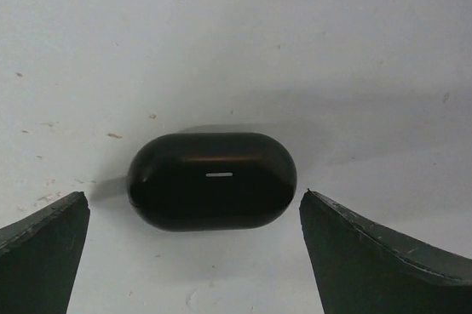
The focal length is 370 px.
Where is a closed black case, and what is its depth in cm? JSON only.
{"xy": [212, 179], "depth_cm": 13.7}
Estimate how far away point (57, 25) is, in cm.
13.5
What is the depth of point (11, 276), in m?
0.09
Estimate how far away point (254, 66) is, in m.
0.15
